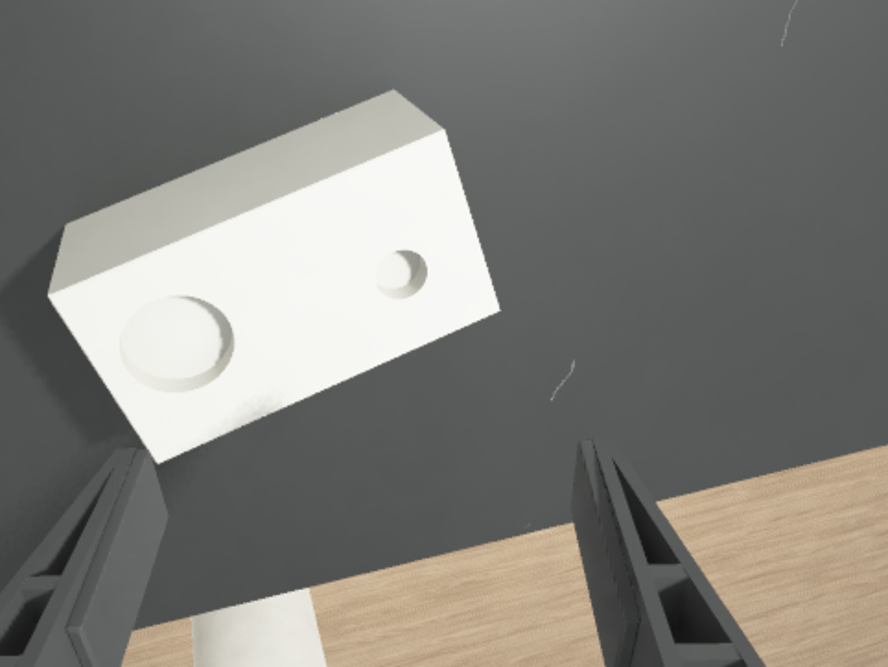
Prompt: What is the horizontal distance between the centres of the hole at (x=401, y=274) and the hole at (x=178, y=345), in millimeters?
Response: ~61 millimetres.

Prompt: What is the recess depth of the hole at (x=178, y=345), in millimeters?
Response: ~7 millimetres.

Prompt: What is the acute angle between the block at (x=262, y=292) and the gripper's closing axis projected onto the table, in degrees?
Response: ~17°.

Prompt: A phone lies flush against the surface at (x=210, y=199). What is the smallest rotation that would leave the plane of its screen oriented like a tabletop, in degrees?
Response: ~90°.

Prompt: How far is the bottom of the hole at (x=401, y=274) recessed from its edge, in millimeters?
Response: ~7 millimetres.

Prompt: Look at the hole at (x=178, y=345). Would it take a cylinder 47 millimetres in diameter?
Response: No.

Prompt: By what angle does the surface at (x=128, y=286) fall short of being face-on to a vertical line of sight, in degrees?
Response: ~0°.

